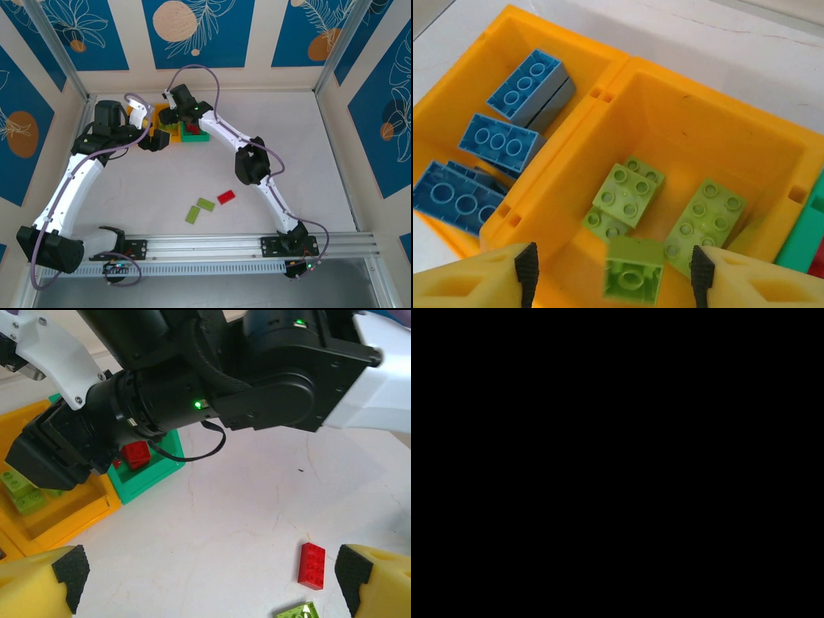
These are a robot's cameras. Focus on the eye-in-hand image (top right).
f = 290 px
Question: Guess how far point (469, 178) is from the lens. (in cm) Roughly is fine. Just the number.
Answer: 20

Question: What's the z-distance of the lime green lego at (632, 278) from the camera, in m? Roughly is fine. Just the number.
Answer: 0.15

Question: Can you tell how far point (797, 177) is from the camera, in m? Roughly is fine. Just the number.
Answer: 0.14

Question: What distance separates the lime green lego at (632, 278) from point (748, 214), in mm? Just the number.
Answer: 91

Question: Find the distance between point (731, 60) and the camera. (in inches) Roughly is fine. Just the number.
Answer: 10

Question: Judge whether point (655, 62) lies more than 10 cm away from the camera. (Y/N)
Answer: Y

